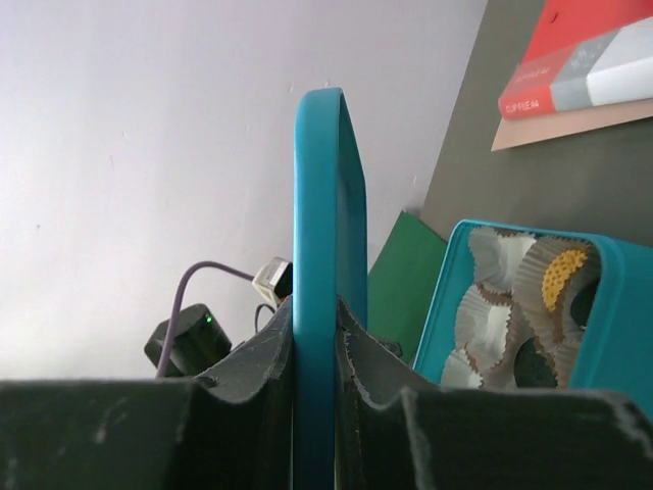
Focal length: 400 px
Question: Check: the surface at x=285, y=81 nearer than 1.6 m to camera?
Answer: Yes.

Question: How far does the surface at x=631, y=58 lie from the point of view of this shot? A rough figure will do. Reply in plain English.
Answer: The distance from the camera to the surface at x=631, y=58 is 0.23 m.

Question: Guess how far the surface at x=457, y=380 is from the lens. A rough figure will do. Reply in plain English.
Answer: The range from the camera to the surface at x=457, y=380 is 0.34 m.

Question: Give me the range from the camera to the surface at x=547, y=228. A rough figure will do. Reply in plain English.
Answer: The photo places the surface at x=547, y=228 at a depth of 0.32 m.

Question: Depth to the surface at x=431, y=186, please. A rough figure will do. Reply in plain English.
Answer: Seen from the camera, the surface at x=431, y=186 lies at a depth of 0.62 m.

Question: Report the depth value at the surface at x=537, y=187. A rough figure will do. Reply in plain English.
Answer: The distance between the lens and the surface at x=537, y=187 is 0.34 m.

